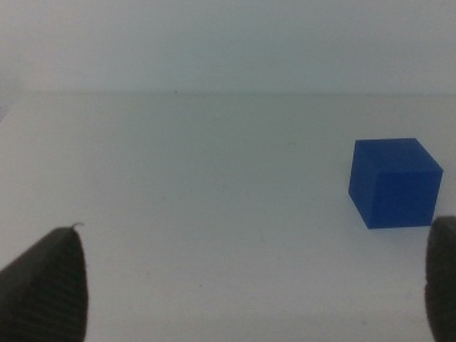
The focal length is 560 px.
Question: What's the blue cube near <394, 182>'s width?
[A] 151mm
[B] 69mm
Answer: [B]

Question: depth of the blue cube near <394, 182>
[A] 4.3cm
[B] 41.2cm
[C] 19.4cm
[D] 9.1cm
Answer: [B]

